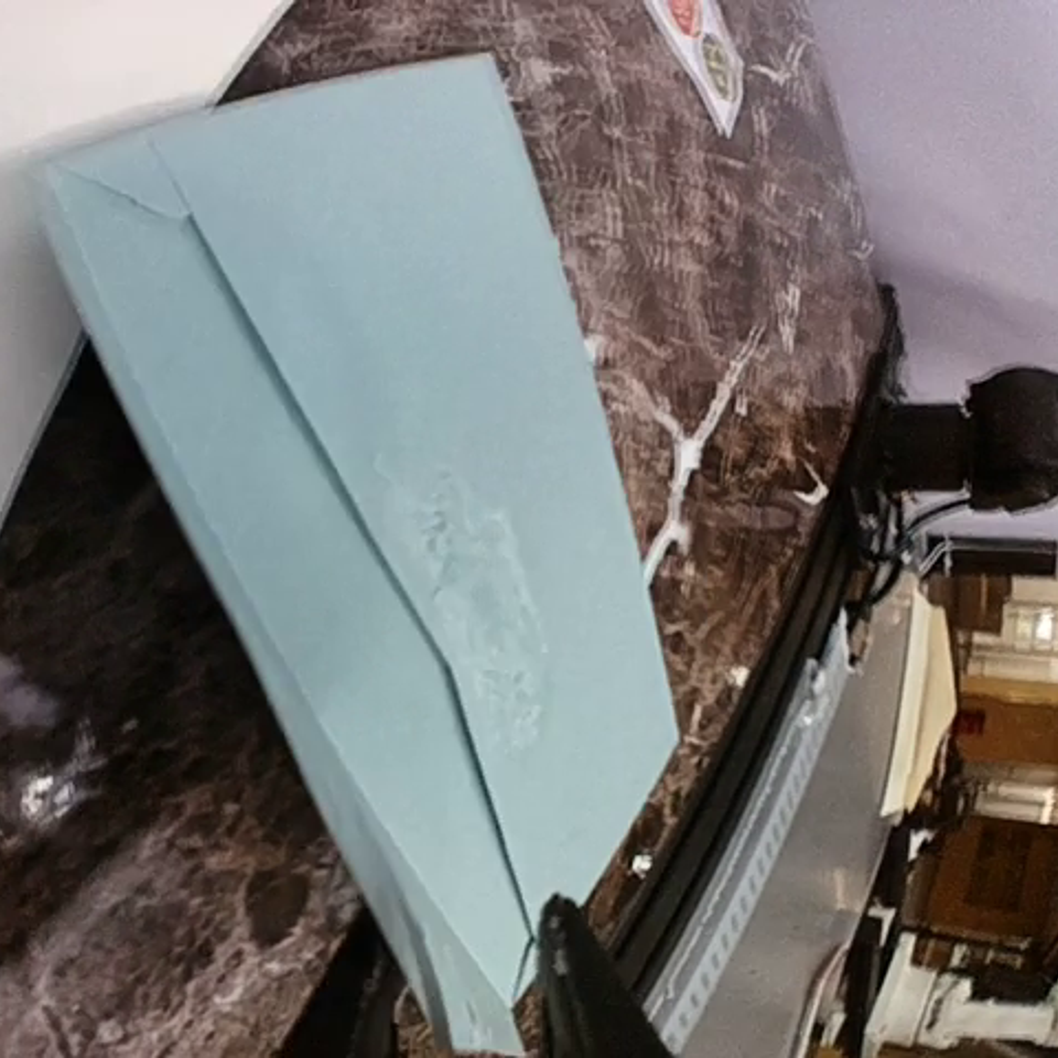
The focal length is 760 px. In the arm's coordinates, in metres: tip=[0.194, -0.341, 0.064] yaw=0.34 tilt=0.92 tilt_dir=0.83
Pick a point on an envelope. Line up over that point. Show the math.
Envelope: pixel (316, 274)
Spot straight below the gripper: (255, 829)
Error right in the image: about 0.009 m
Error up in the image: about 0.097 m
Image right, in the arm's axes = (cos(yaw), sin(yaw)) = (cos(0.34), sin(0.34)) = (0.943, 0.333)
Image up, in the arm's axes = (-sin(yaw), cos(yaw)) = (-0.333, 0.943)
Move = error right * image right + error up * image up = 0.009 * (0.943, 0.333) + 0.097 * (-0.333, 0.943) = (-0.024, 0.094) m
Goal = tip + move = (0.194, -0.341) + (-0.024, 0.094) = (0.170, -0.247) m
Length of the move = sqrt((-0.024)^2 + 0.094^2) = 0.097 m
Lined up already (within 0.02 m)? 0.097 >= 0.02, so no
